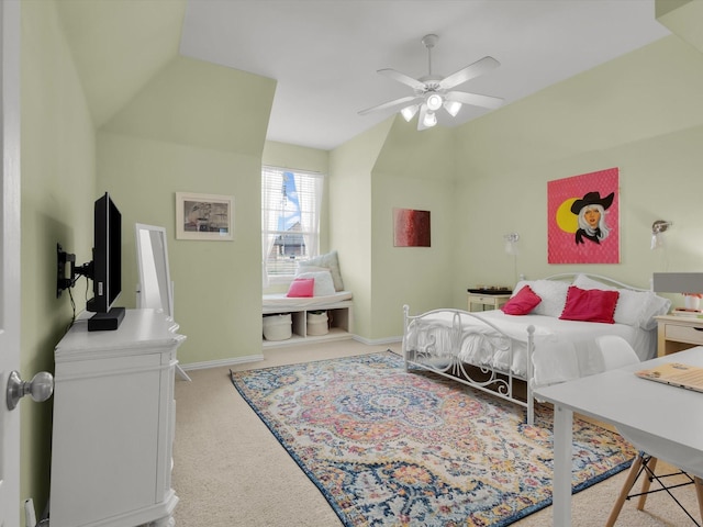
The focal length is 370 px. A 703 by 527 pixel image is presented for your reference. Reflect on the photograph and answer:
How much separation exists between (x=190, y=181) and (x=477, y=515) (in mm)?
3775

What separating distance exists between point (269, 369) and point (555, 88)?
411 centimetres

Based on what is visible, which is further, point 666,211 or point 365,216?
point 365,216

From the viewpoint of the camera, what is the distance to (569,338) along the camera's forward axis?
2.73m

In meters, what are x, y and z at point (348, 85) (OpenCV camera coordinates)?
(-0.03, -1.77, 3.68)

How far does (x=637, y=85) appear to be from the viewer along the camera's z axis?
326cm

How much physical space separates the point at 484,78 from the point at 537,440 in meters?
3.15

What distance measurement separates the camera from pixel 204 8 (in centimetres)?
254

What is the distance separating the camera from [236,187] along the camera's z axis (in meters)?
4.16

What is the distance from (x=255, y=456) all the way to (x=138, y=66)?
2.93 meters

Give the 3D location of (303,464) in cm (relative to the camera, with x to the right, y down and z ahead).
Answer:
(-27, 113, 208)

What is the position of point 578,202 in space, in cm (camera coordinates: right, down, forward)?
(248, -67, 404)

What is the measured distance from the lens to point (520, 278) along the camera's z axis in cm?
462

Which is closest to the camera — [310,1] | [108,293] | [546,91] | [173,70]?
[108,293]

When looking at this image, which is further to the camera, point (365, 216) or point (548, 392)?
point (365, 216)

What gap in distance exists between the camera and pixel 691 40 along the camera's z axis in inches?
87.6

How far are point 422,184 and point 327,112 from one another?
5.90 ft

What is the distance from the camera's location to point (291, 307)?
196 inches

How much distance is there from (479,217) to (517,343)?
2862 mm

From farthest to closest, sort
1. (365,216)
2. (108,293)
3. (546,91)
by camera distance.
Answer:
(365,216) → (546,91) → (108,293)

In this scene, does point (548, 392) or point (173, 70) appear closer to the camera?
point (548, 392)

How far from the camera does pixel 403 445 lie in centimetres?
227

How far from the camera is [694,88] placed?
3.02 m
